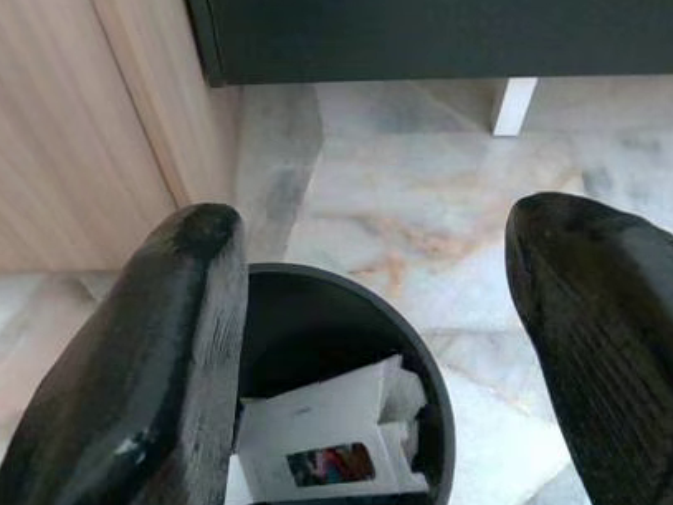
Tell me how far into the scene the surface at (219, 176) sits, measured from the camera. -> Depth: 0.747 m.
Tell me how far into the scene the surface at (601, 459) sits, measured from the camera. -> Depth: 0.075 m.
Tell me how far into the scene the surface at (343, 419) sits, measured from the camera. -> Depth: 0.570 m.
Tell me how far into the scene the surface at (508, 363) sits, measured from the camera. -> Depth: 0.789 m.
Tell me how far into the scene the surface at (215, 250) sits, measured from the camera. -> Depth: 0.077 m.
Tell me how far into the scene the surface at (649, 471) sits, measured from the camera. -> Depth: 0.065 m.
